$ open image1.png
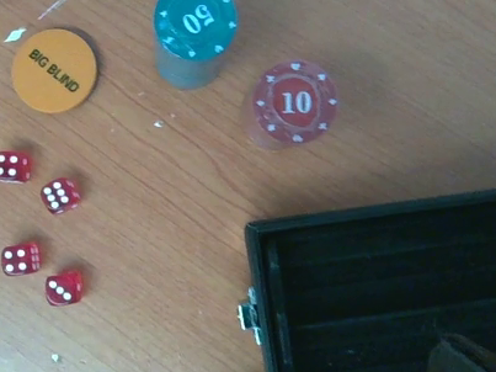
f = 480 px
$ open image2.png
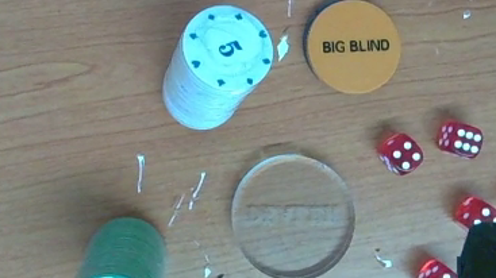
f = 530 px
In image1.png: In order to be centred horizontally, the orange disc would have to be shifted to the right.
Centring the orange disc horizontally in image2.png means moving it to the left.
